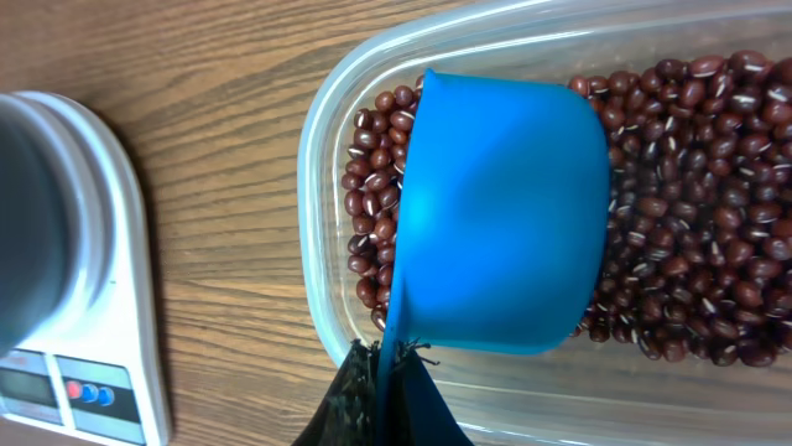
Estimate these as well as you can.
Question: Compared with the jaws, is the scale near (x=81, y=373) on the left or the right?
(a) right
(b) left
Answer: (b) left

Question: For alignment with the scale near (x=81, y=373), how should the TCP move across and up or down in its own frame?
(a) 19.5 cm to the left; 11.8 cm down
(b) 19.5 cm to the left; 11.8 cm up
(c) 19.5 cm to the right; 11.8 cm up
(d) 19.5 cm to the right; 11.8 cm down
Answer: (a) 19.5 cm to the left; 11.8 cm down

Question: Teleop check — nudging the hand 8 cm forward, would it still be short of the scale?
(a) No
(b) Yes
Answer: (b) Yes

